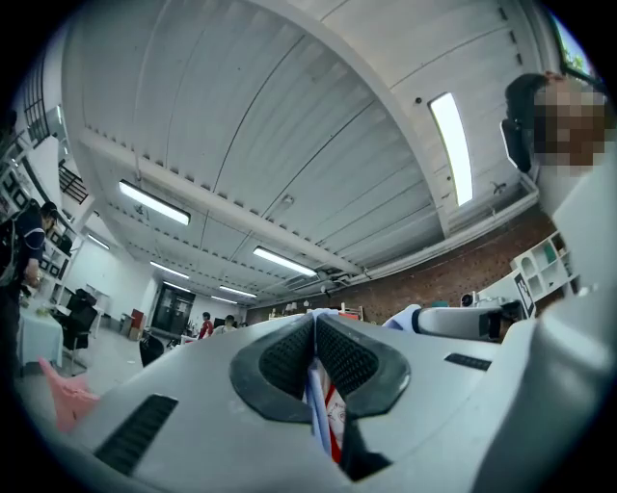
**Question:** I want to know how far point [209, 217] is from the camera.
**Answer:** 194.6 centimetres

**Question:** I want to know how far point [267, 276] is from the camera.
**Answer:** 393.6 centimetres

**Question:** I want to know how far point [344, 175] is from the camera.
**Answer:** 142.8 centimetres

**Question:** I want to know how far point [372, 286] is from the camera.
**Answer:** 287.3 centimetres

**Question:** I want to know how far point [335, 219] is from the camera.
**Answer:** 199.1 centimetres

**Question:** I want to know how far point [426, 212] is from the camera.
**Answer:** 173.9 centimetres

